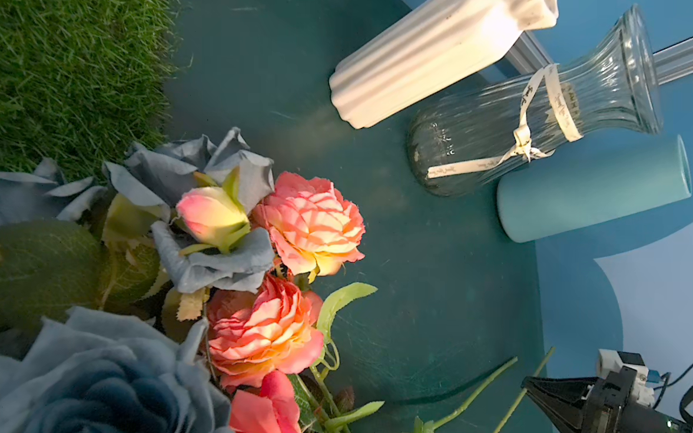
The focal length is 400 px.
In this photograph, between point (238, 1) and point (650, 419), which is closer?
point (238, 1)

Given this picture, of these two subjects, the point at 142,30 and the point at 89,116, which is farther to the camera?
the point at 142,30

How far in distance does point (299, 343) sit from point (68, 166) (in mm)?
141

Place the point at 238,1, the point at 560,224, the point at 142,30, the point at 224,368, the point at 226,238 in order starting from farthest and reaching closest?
the point at 560,224
the point at 238,1
the point at 142,30
the point at 224,368
the point at 226,238

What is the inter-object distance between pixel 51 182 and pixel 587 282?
0.697 metres

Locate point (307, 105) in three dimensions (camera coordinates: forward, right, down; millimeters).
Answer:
(336, -31, -83)

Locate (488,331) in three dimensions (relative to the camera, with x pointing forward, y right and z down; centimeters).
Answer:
(48.6, 18.1, 13.9)

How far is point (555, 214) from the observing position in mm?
508

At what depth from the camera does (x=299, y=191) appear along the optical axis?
227 millimetres

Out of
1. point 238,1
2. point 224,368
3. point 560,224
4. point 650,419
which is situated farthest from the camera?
point 560,224

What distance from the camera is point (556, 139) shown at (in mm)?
349

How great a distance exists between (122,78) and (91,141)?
0.041 metres

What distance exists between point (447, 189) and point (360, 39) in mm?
167

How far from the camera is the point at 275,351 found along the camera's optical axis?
204 millimetres

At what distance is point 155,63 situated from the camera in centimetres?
24.8

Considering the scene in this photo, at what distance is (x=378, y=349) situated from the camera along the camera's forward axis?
0.345 metres

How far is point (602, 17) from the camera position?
0.528 m

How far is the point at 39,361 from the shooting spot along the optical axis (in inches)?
4.15

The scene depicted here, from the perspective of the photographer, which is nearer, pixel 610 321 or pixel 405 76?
pixel 405 76

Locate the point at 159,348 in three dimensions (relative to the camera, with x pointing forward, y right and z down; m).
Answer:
(0.117, -0.055, 0.037)

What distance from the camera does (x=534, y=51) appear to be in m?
0.518

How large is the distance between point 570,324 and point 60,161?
2.278 feet

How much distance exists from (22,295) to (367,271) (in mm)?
253
